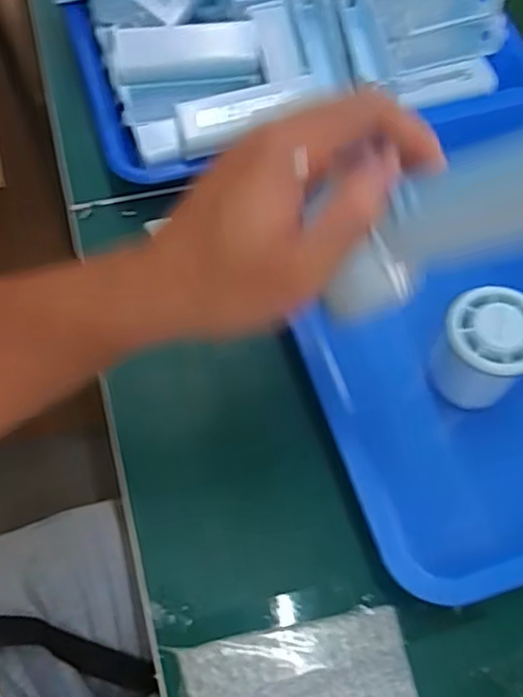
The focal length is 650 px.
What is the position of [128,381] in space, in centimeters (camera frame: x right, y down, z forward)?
(-9.2, 2.5, 45.2)

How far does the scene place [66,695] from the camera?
455 millimetres

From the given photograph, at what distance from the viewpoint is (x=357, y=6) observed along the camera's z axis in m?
0.543

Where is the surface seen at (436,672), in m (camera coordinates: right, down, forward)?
(0.100, 0.186, 0.350)

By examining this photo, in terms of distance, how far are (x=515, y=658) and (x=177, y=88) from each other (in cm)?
45.2

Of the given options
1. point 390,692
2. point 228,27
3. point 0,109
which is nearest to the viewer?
point 390,692

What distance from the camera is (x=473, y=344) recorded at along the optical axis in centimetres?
38.2

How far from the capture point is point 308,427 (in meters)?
0.421

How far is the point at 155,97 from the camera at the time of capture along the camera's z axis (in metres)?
0.520

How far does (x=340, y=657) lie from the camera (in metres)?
0.347

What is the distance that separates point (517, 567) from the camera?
1.140 feet

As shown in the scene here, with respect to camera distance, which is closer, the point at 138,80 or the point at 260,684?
the point at 260,684

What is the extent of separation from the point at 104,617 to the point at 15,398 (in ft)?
0.838

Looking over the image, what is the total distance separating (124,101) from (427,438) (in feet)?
1.093

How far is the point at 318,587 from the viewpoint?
14.54 inches

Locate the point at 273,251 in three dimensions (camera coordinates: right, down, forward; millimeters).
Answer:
(4, -35, 257)

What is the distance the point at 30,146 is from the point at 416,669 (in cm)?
58.3

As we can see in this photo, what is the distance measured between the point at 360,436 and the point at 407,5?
12.88 inches

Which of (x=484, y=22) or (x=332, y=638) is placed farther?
(x=484, y=22)

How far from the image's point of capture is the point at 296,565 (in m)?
0.379

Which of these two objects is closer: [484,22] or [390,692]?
[390,692]

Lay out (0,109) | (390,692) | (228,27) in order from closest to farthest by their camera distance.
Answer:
(390,692), (228,27), (0,109)

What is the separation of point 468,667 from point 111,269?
287 mm
